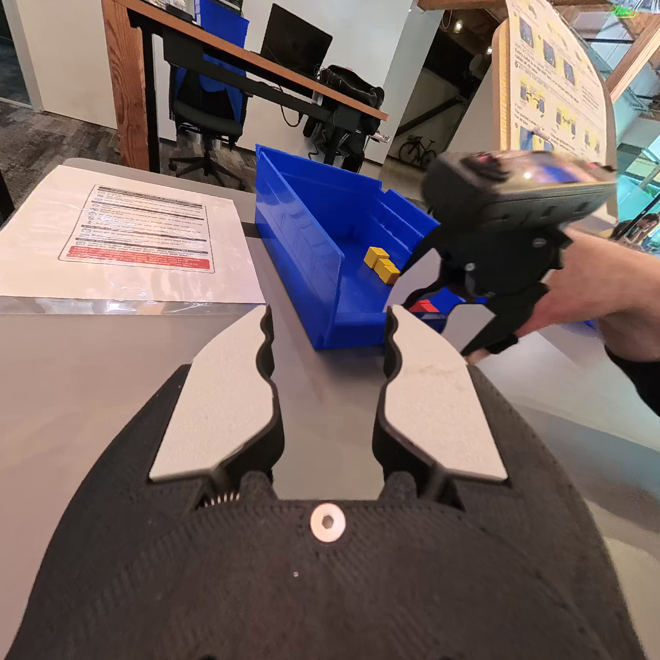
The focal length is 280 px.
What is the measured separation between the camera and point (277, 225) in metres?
0.32

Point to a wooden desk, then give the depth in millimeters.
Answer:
(250, 61), 1161 millimeters

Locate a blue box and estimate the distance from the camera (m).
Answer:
[300, 243], 0.260 m

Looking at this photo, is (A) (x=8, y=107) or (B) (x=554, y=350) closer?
(B) (x=554, y=350)

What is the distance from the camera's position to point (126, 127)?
1.93 metres

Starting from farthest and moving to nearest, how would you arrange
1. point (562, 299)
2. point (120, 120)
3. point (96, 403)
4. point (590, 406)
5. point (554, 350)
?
point (120, 120)
point (554, 350)
point (590, 406)
point (562, 299)
point (96, 403)

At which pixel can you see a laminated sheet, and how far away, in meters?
(135, 232), 0.307 meters

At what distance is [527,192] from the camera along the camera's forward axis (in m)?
0.12

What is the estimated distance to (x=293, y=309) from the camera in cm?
29.8

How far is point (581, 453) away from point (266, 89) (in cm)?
168.9

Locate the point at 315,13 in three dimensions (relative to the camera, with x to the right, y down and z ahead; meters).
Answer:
(-0.168, -3.720, 3.259)

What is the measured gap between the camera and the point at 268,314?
12.0 centimetres

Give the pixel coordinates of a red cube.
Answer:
(424,306)

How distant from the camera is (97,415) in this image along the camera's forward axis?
0.531 feet

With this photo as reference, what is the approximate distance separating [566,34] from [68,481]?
0.80 meters

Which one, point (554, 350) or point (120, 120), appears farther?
point (120, 120)

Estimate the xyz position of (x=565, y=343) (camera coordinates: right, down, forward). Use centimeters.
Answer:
(40.3, 2.3, 47.3)

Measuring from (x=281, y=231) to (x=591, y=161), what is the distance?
514 mm

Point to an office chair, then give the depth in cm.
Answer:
[207, 118], 218.8 cm

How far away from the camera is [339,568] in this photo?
0.04 metres

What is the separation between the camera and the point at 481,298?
307 millimetres

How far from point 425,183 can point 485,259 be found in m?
0.09
